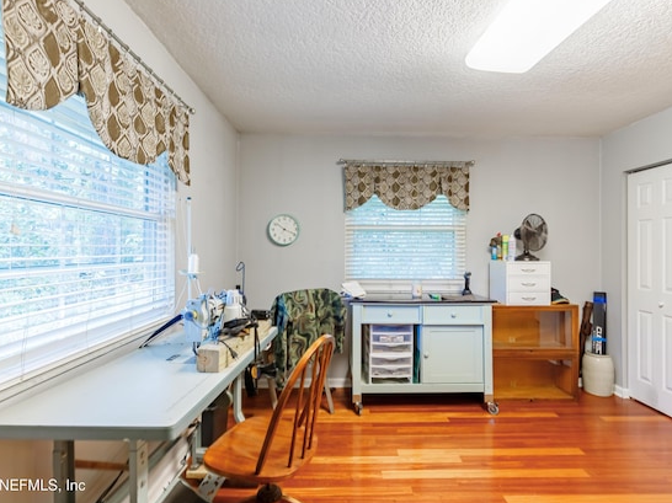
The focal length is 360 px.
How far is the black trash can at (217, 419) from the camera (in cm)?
209.0
